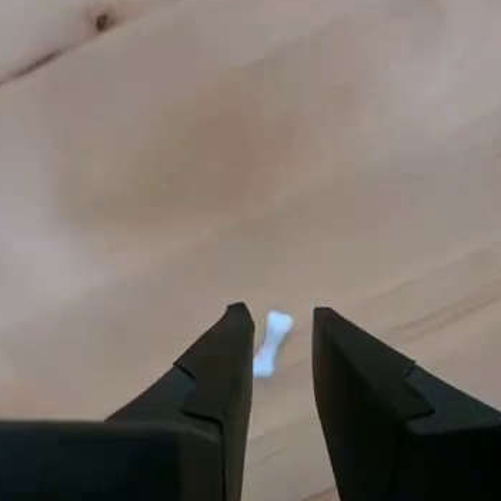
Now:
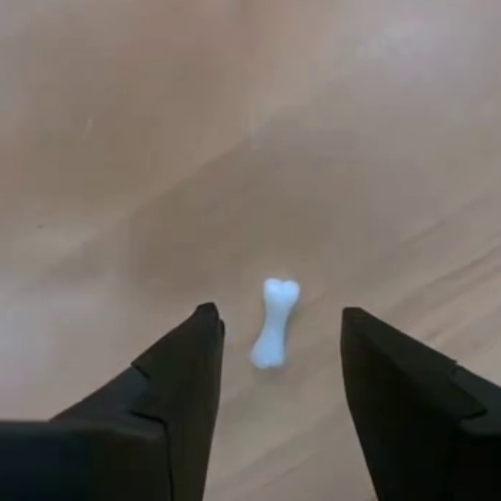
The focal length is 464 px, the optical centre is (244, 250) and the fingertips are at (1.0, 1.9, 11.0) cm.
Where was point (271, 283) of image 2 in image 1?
[273, 314]
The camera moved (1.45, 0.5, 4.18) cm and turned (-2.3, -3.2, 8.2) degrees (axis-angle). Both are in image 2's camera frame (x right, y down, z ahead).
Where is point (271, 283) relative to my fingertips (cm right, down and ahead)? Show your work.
In image 1: (273, 314)
Lens distortion: small
With the camera's turn undone = (273, 314) rotated by (2.3, 3.2, -8.2) degrees = (306, 289)
Parallax in x = 306 - 271 = 35 px
Pixels from centre = 306 - 244 = 62 px
Depth = (focal length * move right - pixels from centre * move ahead) / parallax = (464 * 1.45 - 62 * 4.18) / 35 = (672.8 - 259.16) / 35 = 413.64 / 35 = 11.8 cm
Right of the camera = (x - centre x) * depth / focal length = (271 - 244) * 11.8 / 464 = 0.7 cm
Down from the camera = (y - centre y) * depth / focal length = (283 - 250) * 11.8 / 464 = 0.8 cm
Offset = (right, down, depth) - fingertips = (0.7, 0.8, 11.8) - (1.0, 1.9, 11.0) = (-0.3, -1.1, 0.8) cm
Between the fingers? maybe
